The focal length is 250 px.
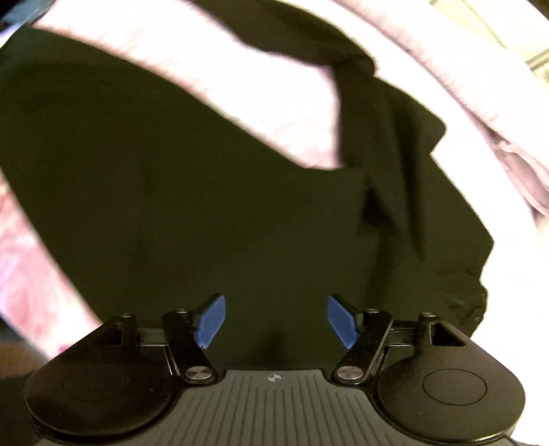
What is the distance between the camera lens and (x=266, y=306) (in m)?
0.217

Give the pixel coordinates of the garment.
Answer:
(172, 206)

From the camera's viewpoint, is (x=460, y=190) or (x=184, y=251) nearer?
(x=184, y=251)

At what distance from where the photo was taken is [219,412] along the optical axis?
0.152ft

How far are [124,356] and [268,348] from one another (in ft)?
0.554

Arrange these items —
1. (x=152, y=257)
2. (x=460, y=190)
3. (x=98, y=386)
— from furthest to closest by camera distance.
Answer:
(x=460, y=190) > (x=152, y=257) > (x=98, y=386)

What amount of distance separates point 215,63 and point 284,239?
0.737 ft

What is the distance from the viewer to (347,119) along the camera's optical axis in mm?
280

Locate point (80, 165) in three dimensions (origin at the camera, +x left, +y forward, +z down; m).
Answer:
(0.173, 0.191, -0.072)

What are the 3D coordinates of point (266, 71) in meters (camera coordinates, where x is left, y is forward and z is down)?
(0.000, 0.270, -0.208)

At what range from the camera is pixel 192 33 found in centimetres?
25.6

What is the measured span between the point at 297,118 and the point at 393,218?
152 millimetres

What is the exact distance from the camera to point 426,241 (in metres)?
0.264

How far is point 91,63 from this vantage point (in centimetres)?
20.6

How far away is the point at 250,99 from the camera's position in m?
0.257

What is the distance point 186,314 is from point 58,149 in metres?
0.230

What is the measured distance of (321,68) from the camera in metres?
0.292

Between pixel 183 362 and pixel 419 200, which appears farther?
pixel 419 200
